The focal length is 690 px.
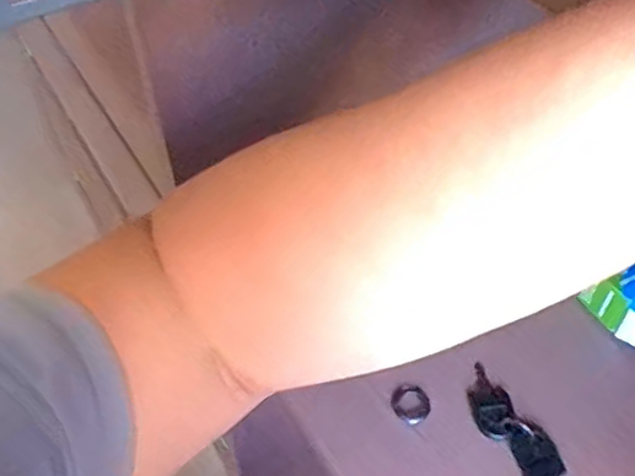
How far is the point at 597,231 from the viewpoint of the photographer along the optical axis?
201 millimetres

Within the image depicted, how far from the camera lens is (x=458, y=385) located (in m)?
0.438

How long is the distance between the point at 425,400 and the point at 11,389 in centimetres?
27.0

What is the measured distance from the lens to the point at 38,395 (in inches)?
8.94

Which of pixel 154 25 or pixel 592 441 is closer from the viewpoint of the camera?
pixel 154 25

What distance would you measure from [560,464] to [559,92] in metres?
0.296

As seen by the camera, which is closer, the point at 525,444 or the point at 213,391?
the point at 213,391

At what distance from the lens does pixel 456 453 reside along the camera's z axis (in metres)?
0.408

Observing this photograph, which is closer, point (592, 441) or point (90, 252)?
point (90, 252)

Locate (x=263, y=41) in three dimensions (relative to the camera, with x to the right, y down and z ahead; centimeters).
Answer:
(-3.4, -12.5, 43.3)

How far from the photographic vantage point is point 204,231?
10.78 inches

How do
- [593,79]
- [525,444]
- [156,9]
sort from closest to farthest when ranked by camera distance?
[593,79] → [156,9] → [525,444]

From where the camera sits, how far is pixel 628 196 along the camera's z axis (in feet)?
0.615

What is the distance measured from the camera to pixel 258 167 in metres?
0.263

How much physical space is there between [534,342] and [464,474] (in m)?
0.108

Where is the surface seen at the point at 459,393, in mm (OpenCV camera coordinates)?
(89, 97, 434)

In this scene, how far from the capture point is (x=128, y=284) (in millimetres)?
278

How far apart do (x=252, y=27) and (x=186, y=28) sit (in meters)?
0.047

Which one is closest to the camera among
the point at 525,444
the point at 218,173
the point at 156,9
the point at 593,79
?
the point at 593,79

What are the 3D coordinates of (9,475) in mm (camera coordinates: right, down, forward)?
(-101, 78, 222)

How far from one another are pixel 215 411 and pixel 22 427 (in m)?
0.089

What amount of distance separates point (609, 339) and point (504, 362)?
0.239 ft

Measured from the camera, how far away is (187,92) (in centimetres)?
43.6
